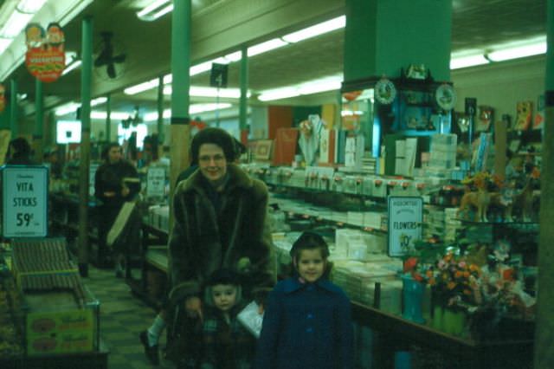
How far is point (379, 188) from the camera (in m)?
5.53
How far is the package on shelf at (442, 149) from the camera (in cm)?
555.5
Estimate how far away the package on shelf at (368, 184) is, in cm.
564.8
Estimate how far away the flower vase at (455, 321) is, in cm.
392.2
